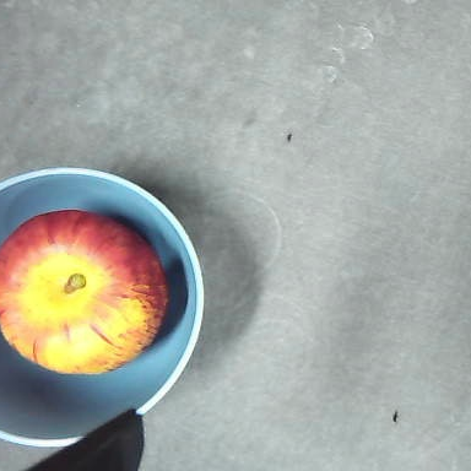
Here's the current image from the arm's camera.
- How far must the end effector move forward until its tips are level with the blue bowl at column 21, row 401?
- 11.1 cm.
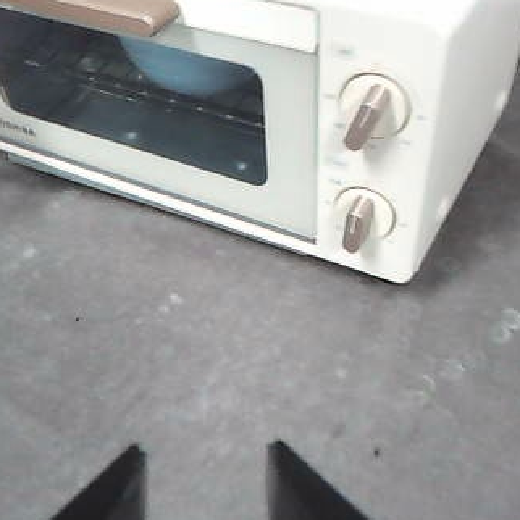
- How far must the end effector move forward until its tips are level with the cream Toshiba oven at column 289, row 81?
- 30.0 cm.
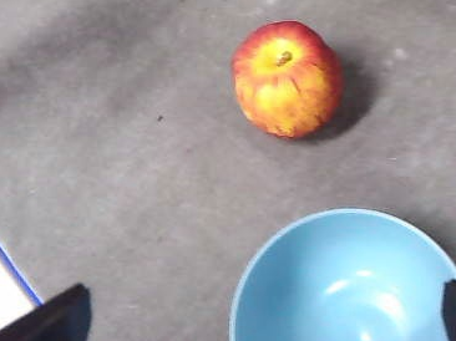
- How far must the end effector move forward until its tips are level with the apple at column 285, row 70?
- 24.5 cm.
